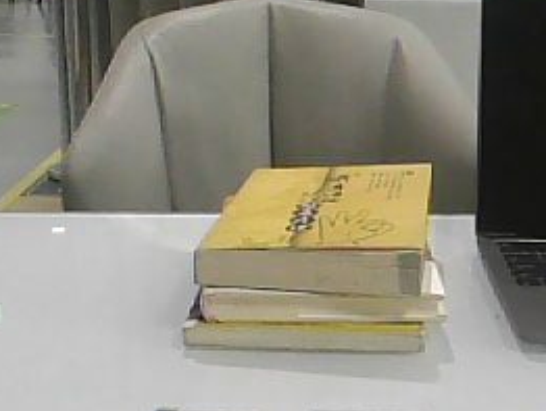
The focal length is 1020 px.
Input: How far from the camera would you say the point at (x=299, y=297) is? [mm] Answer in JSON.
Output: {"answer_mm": 643}
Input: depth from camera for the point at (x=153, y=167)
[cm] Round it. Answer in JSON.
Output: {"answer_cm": 115}
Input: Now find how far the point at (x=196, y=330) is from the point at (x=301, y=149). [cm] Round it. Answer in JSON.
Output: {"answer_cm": 60}
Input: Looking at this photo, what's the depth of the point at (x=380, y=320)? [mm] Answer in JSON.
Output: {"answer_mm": 643}
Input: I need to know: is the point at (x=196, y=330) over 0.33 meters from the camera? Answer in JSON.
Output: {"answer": true}
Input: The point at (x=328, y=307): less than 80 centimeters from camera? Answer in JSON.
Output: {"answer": true}
